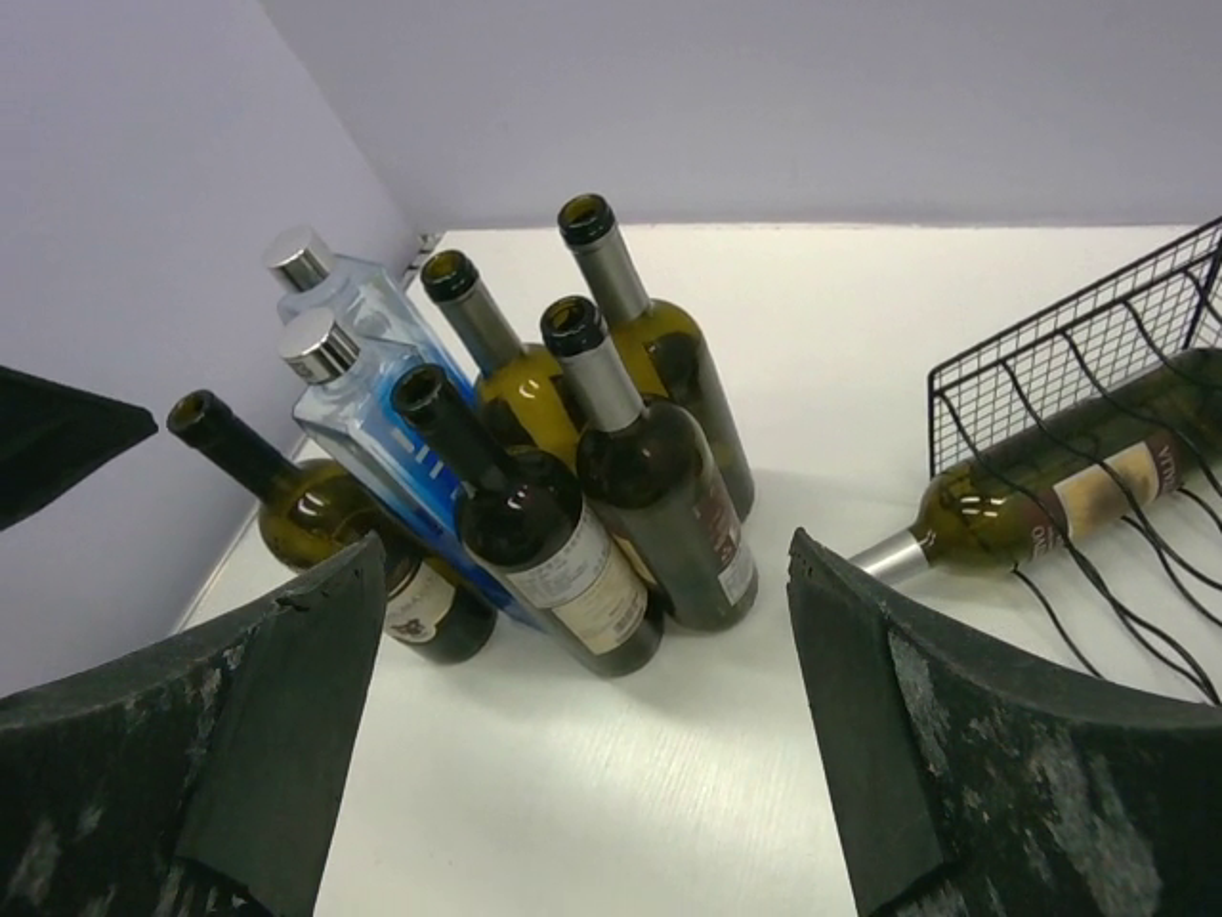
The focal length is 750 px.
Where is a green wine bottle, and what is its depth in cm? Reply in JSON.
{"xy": [978, 524], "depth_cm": 45.0}
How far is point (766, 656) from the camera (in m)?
0.518
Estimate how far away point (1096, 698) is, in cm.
7.1
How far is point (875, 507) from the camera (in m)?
0.552
